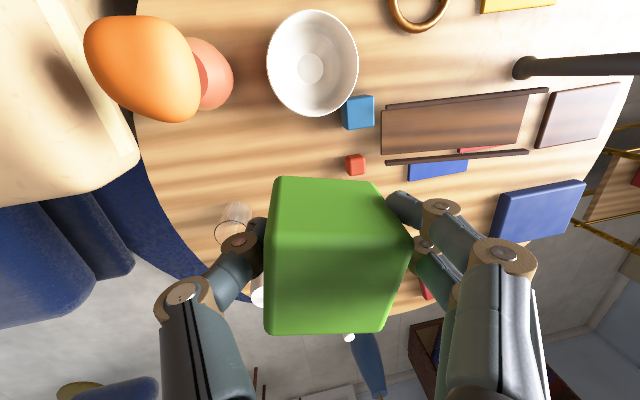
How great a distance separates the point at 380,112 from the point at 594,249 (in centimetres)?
298.1

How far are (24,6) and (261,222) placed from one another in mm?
309

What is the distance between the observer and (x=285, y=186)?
110 mm

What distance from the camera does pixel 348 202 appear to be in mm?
103

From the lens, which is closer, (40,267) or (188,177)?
(188,177)

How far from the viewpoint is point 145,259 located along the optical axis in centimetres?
141.1

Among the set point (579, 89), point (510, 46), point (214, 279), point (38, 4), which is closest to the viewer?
point (214, 279)

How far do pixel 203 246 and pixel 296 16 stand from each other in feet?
1.634

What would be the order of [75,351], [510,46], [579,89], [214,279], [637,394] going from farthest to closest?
[637,394] → [75,351] → [579,89] → [510,46] → [214,279]

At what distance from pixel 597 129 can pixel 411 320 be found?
2070mm

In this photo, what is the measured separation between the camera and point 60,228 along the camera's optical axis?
1093 mm

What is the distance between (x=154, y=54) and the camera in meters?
0.194

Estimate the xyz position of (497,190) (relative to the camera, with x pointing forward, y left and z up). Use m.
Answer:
(0.625, -0.473, 0.025)

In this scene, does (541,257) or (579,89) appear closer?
(579,89)

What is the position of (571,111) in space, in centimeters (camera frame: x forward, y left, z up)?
(53.6, -57.4, 20.2)

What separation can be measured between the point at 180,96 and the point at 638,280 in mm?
3805

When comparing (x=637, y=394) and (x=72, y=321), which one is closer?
(x=72, y=321)

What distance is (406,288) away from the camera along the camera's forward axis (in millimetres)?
748

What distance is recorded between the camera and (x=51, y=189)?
9.09 inches

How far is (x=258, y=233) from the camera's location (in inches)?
4.19

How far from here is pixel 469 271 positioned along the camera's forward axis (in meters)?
0.065

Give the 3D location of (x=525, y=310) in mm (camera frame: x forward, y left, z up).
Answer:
(53, -46, -25)

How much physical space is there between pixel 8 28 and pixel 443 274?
358mm
